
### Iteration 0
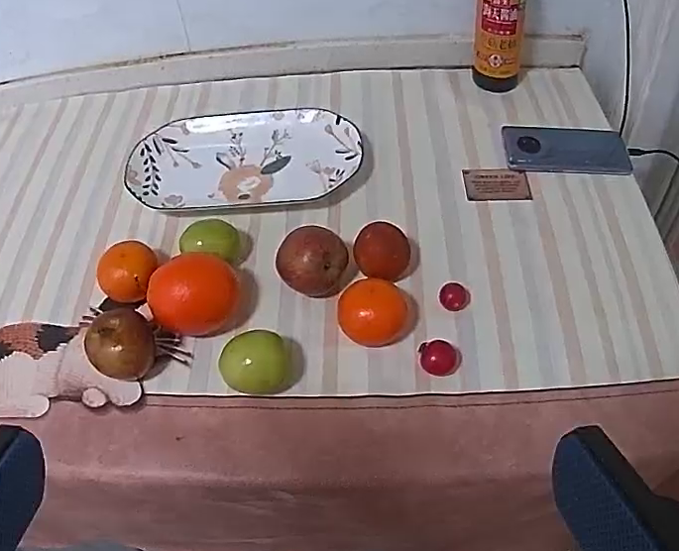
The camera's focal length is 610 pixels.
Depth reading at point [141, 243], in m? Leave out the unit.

0.594

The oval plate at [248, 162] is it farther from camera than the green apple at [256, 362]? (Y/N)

Y


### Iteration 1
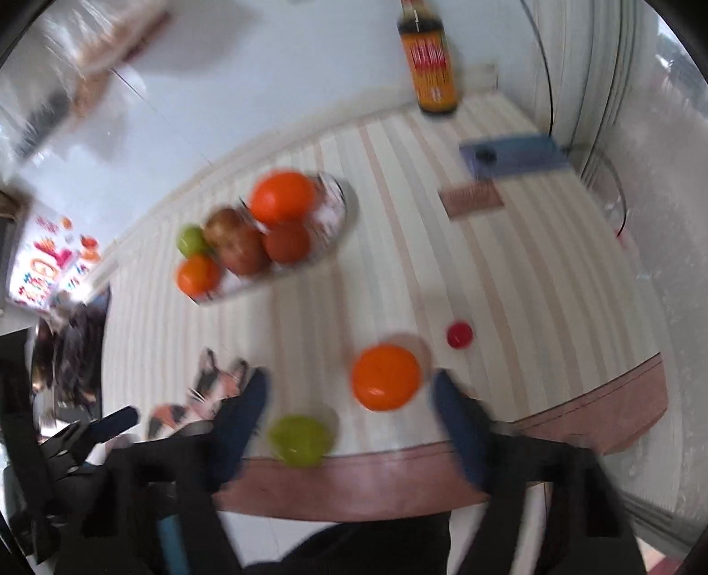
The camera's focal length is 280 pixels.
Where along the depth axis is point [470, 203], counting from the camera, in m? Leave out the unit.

0.307

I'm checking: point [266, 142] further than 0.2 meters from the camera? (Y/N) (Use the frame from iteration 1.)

Y

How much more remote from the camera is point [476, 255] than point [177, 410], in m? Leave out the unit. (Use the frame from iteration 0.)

0.084

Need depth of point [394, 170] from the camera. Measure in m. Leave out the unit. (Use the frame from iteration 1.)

0.361

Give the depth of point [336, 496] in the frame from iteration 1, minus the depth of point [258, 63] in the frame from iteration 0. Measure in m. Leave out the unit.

-0.564

